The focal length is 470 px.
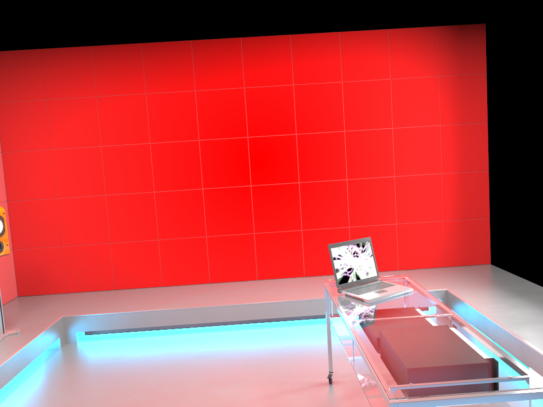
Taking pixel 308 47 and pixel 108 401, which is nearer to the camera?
pixel 108 401

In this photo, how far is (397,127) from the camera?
4856mm

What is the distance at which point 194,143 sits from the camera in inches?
189

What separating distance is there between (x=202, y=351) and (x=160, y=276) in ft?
4.43

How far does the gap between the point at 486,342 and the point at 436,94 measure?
3.46 metres

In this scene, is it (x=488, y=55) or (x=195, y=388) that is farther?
(x=488, y=55)

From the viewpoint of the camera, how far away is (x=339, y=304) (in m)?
2.56

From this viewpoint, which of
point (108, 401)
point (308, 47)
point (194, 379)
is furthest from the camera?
point (308, 47)

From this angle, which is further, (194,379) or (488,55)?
(488,55)

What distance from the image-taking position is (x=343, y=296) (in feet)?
8.86

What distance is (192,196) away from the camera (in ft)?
15.9

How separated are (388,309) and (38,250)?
3.87 m

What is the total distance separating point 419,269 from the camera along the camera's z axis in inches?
196

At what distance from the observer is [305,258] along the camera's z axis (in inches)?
195

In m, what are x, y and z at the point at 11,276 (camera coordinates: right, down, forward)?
(-2.65, 0.75, 4.80)

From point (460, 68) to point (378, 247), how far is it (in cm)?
203

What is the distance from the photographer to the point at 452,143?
489 centimetres

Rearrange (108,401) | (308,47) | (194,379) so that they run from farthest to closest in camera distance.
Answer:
1. (308,47)
2. (194,379)
3. (108,401)

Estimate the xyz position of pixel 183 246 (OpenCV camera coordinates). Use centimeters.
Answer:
(-92, 45, 490)

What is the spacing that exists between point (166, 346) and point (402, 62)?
11.7 feet

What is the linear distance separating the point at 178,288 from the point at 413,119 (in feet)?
9.79

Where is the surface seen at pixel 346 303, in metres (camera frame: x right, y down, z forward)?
(0.41, 0.55, 2.57)

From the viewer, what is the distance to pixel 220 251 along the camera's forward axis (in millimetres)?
4918
